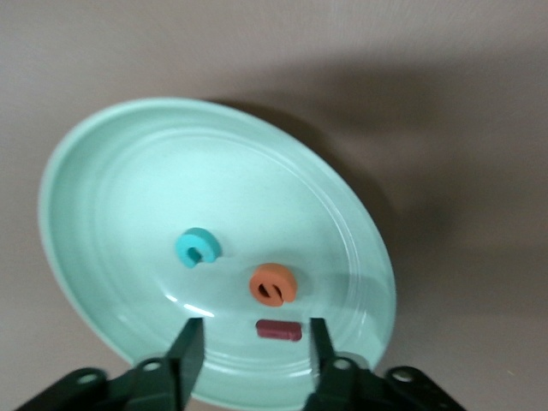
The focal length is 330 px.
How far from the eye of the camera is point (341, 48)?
13.1 cm

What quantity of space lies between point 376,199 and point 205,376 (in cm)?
16.3

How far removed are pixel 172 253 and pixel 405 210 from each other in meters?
0.130

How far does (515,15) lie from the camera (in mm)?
114

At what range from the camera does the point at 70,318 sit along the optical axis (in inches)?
10.24

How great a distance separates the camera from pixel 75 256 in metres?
0.198

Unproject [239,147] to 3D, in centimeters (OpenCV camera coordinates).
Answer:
(-1.7, -2.8, 15.2)

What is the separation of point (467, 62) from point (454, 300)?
11.3cm

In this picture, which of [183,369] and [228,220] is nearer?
[183,369]

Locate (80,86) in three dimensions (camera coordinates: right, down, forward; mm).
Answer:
(-100, -62, 167)

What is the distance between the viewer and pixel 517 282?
6.14 inches

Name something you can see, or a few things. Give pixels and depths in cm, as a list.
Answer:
- green plate [104, 170]: 17.4 cm

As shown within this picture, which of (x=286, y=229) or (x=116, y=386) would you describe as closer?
(x=116, y=386)

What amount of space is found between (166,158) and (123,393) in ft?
0.340

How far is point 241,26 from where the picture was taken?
0.136 meters

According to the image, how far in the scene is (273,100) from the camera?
14.6 centimetres

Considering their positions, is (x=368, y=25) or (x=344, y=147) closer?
(x=368, y=25)

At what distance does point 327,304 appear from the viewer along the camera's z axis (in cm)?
17.9
